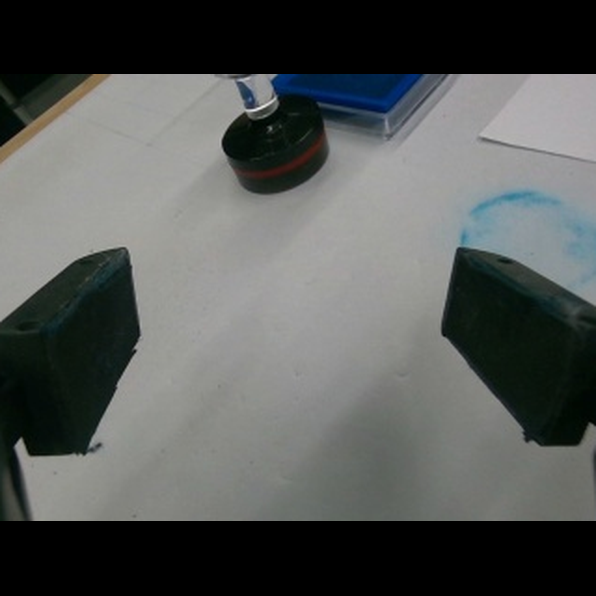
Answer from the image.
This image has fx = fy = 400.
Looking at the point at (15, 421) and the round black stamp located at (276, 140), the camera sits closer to the point at (15, 421).
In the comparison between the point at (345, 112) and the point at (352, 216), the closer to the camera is the point at (352, 216).
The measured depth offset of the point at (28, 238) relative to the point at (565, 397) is 18 centimetres.
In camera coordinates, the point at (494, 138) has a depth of 18 centimetres.
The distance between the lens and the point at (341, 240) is 18 centimetres.
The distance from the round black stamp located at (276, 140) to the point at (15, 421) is 16 centimetres.
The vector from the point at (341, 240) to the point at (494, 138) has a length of 8 centimetres.
